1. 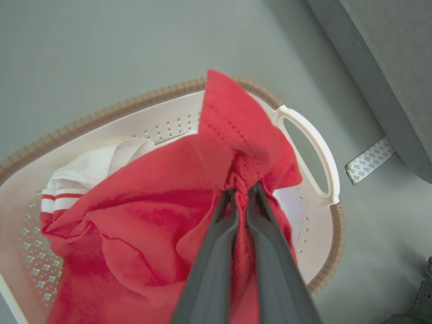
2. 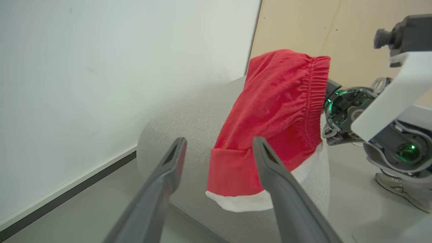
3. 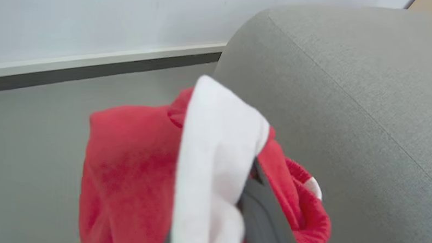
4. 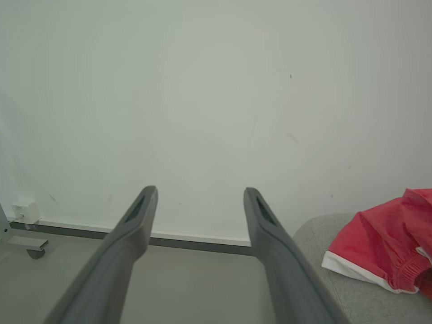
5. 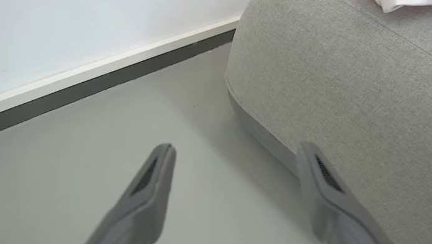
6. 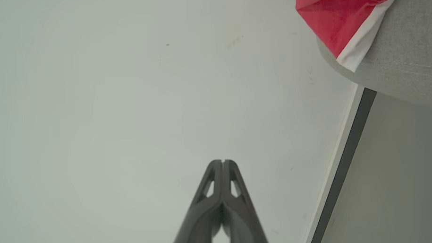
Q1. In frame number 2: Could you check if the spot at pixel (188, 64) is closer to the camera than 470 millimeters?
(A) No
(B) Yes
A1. A

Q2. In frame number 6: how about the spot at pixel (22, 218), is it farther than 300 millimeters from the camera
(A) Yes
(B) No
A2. A

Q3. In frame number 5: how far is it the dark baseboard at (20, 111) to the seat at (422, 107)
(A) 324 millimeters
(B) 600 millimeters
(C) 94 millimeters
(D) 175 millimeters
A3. B

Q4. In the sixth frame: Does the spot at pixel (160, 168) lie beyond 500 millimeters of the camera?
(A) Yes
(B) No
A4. A

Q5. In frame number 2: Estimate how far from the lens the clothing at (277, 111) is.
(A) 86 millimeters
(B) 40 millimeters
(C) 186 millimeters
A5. C

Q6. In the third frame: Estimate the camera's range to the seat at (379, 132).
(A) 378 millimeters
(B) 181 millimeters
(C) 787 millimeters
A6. A

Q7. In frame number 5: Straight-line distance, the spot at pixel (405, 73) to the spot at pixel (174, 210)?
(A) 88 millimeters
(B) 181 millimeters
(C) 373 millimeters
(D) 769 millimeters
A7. C

